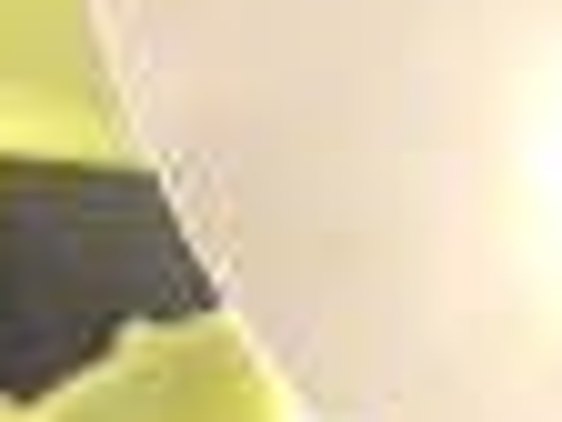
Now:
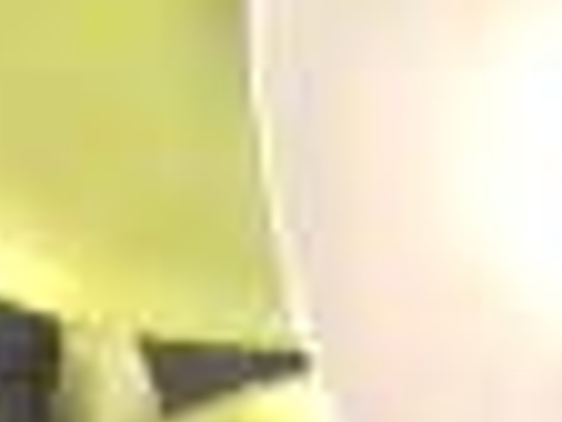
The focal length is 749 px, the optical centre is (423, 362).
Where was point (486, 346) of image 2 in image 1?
out of view
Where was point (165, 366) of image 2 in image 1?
hidden
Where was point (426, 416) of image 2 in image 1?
[174, 32]
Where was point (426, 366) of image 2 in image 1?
out of view
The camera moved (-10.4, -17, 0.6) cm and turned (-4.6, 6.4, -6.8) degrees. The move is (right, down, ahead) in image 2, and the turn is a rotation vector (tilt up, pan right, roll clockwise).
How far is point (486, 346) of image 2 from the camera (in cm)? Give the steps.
In image 1: out of view, so can't triangulate
Depth by eye ≈ 20.8 cm
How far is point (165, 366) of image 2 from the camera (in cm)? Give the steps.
In image 1: hidden, so can't triangulate
Depth by eye ≈ 153.9 cm
